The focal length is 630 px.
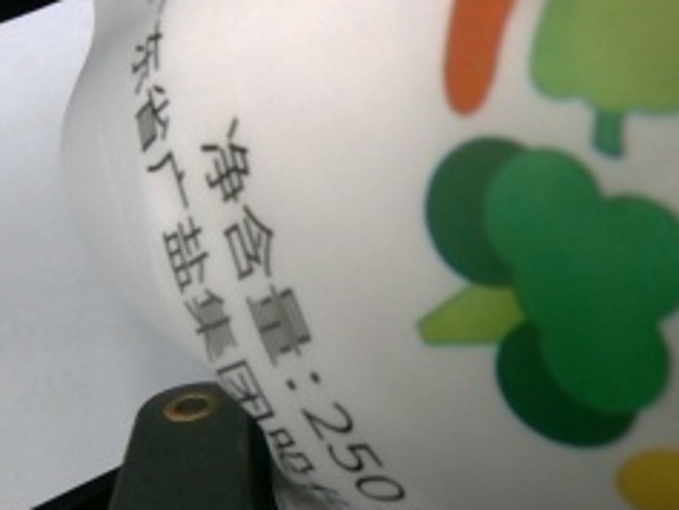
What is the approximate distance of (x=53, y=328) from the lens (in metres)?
0.191

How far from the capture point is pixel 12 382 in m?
0.180

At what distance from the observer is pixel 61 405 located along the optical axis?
6.71 inches

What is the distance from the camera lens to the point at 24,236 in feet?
0.735

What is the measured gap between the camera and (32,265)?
213mm

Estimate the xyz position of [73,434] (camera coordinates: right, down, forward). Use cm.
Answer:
(-6.5, 4.4, 16.3)

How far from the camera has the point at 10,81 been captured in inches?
12.14

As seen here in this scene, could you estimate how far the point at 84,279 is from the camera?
0.663 feet

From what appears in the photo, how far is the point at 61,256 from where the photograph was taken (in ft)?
0.697

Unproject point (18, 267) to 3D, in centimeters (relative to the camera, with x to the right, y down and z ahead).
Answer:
(-10.0, 0.4, 21.3)

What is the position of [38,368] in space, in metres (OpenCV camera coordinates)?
(-0.081, 0.031, 0.181)

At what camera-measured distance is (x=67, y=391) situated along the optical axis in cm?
17.3
